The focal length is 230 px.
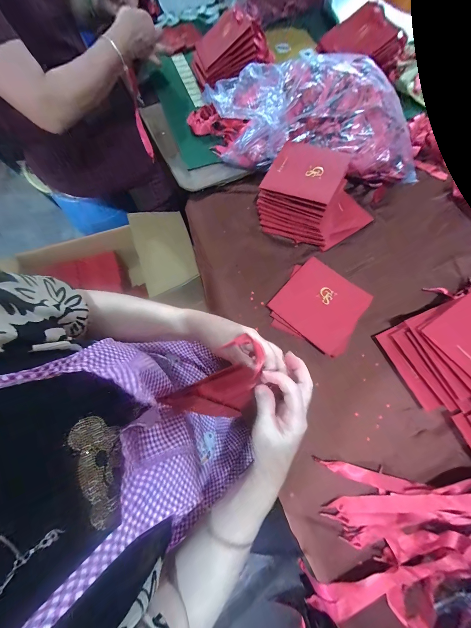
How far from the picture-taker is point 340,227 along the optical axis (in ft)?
1.601

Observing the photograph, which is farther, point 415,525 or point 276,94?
point 276,94

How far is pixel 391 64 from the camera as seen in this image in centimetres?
62.4

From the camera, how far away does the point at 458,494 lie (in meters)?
0.333

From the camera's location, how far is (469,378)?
1.174 feet

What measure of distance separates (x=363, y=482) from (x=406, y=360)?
0.683 feet

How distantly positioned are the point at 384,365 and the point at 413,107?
757 mm

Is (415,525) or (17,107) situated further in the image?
(17,107)

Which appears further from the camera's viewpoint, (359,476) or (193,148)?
(193,148)

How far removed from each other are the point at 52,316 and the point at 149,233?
2.338 feet

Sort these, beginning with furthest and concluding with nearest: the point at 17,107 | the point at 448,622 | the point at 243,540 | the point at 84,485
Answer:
the point at 17,107, the point at 448,622, the point at 243,540, the point at 84,485

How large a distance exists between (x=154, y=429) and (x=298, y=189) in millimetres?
469

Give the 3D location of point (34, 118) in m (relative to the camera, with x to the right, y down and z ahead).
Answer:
(-0.466, -0.452, 0.540)

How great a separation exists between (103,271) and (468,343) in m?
1.046

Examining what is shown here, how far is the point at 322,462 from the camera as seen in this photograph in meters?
0.371

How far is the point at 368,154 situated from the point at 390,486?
0.611m

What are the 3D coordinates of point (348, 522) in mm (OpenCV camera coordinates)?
(167, 307, 344)

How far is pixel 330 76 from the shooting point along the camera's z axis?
47.0 cm

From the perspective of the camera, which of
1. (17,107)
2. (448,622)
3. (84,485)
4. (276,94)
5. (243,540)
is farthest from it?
(17,107)

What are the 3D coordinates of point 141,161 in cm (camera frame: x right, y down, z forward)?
(-36.4, -59.2, 90.2)

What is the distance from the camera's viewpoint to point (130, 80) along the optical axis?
56.5 centimetres

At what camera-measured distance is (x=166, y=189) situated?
76.9 centimetres

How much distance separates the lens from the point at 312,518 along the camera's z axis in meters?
0.361
